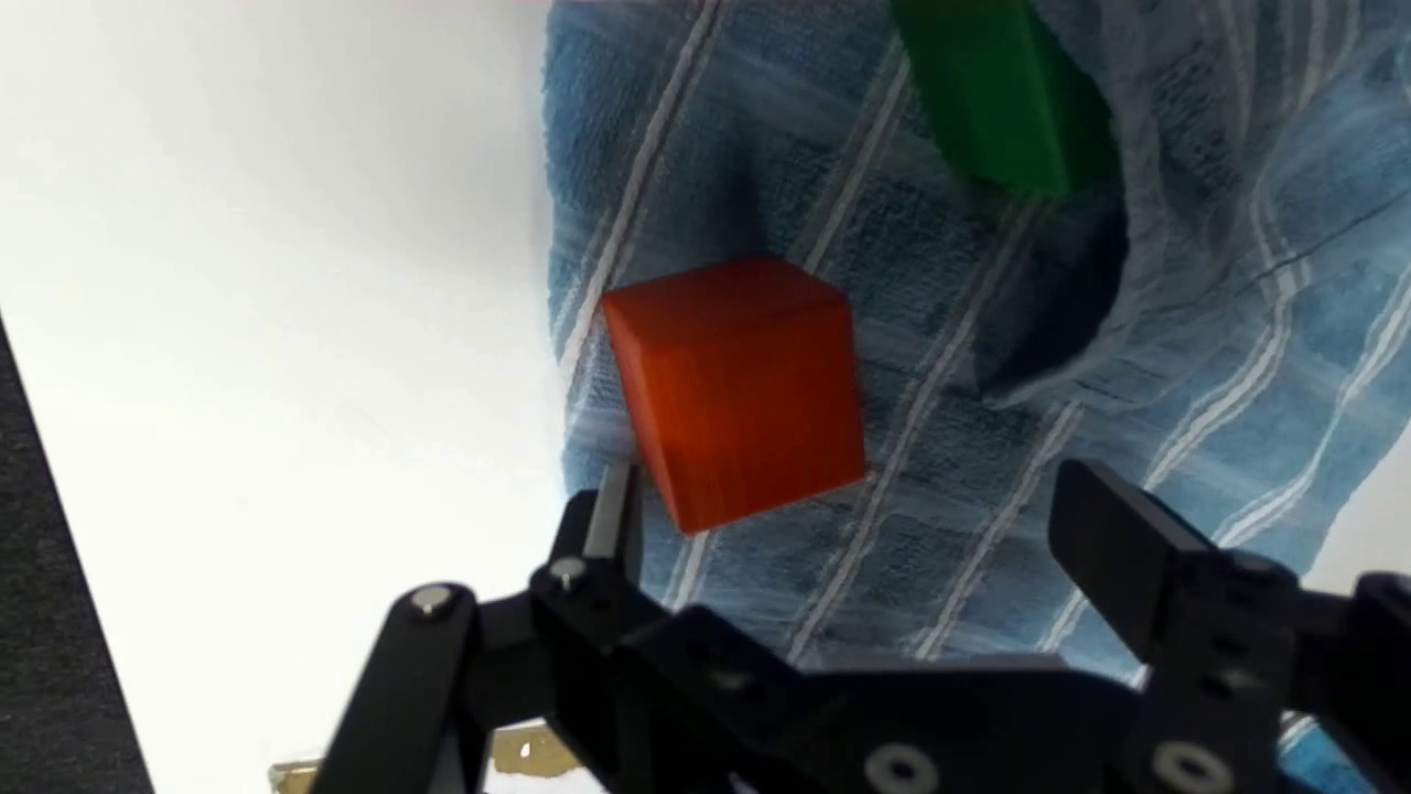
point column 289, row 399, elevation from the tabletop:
0.0 centimetres.
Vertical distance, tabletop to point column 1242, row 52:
5.6 centimetres.
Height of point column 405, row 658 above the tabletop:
12.1 centimetres.
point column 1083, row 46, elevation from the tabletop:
6.1 centimetres.
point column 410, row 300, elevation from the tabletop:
0.0 centimetres.
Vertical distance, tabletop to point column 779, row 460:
5.5 centimetres.
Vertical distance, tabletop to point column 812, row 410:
5.5 centimetres.
